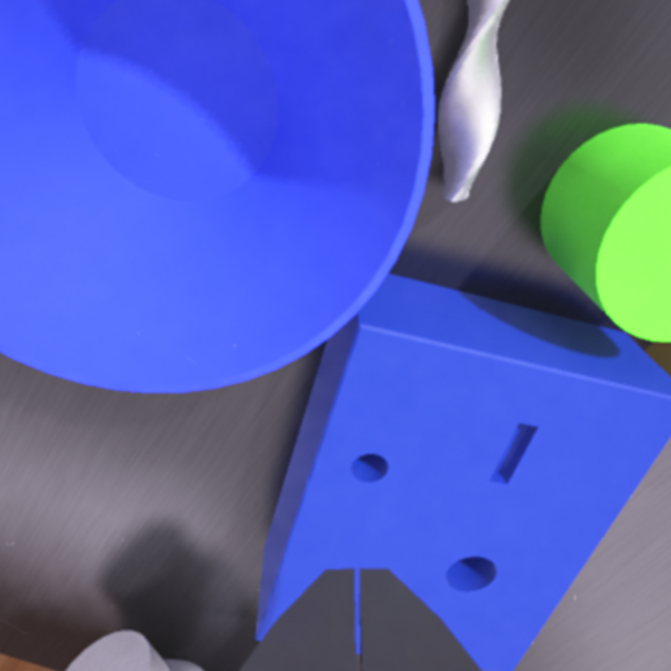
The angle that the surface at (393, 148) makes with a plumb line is 29°.
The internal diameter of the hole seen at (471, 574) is 0.012 m.
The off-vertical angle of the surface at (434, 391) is 90°.
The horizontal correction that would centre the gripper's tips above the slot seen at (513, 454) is 0.035 m.
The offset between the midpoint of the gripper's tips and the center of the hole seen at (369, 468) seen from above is 0.006 m.
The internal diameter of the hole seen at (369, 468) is 0.008 m.
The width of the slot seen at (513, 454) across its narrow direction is 0.004 m.
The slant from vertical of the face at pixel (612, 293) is 90°.
